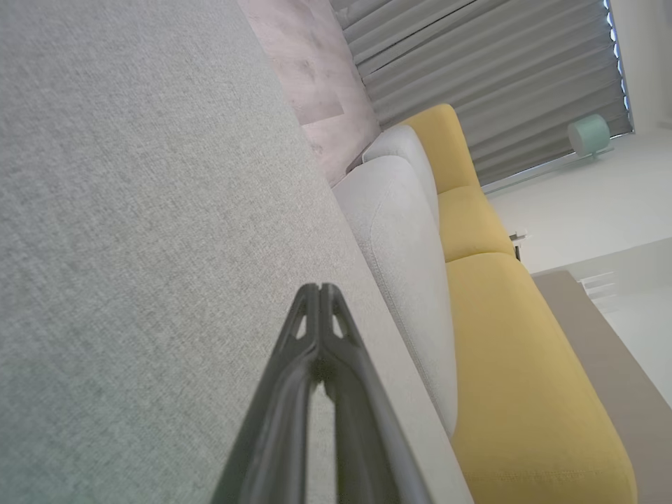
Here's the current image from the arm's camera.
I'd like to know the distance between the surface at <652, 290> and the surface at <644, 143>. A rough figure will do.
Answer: Approx. 1.7 metres
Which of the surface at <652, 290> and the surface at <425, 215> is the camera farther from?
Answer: The surface at <652, 290>
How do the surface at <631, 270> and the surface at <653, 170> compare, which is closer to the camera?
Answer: The surface at <631, 270>
